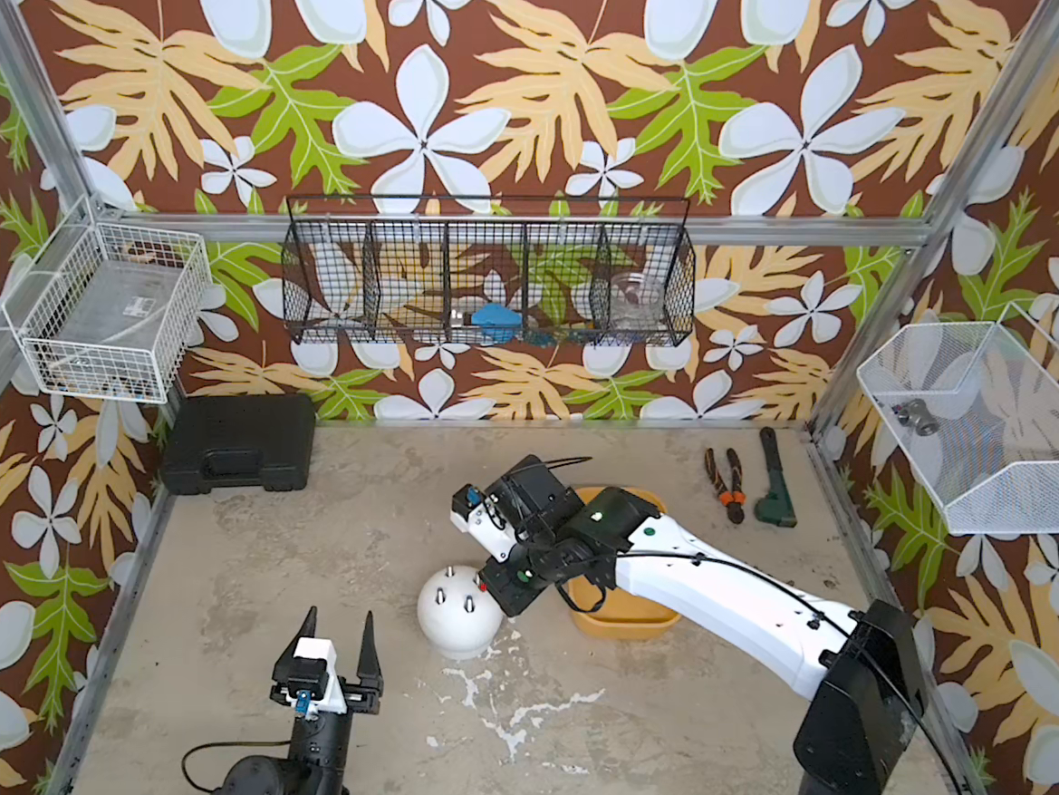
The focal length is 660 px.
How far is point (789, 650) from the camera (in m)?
0.481
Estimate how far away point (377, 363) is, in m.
1.170
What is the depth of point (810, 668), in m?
0.470
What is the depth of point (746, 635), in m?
0.517
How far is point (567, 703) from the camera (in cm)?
90.4
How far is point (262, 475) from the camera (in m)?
1.089
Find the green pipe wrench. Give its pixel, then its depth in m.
(776, 507), 1.102 m
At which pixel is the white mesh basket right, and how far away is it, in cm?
(948, 392), 91.6 cm
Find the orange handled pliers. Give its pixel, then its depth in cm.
(734, 499), 110.8 cm
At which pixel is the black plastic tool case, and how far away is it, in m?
(246, 441), 1.206 m
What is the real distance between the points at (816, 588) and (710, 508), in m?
0.201
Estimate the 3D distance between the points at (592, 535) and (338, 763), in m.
0.331
